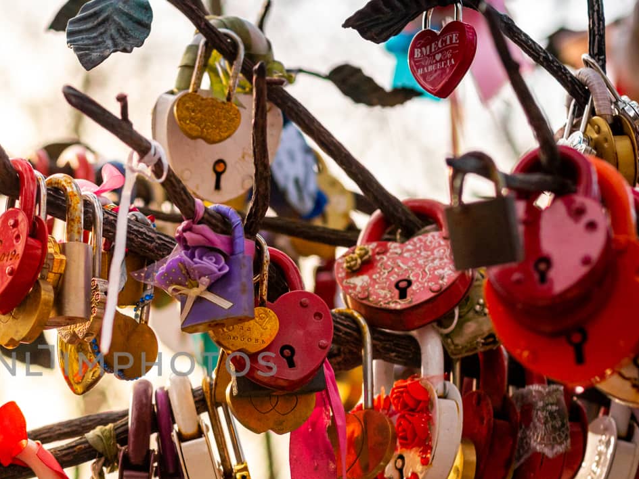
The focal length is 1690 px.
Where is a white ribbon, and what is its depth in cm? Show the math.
Position in the image: (120, 229)
Edge pixels: (100, 351), (152, 141)
Apparent span = sqrt((152 - 100)^2 + (351 - 141)^2) = 216 px
Actual span: about 10.5 cm
Distance = focal length * actual span / apparent span = 1690 * 10.5 / 216 = 82.2 cm
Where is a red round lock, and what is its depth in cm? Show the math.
Position in the image: (558, 252)
Edge pixels: (543, 330), (578, 153)
Apparent span = sqrt((578 - 543)^2 + (330 - 153)^2) = 180 px
Actual span: about 7.6 cm
Distance = focal length * actual span / apparent span = 1690 * 7.6 / 180 = 71.4 cm
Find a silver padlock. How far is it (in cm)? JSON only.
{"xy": [200, 467], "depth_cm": 97.7}
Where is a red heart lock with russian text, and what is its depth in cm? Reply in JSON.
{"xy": [3, 249], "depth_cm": 83.4}
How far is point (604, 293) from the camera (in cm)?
71.3
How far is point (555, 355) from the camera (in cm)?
72.8
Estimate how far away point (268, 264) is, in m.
0.91
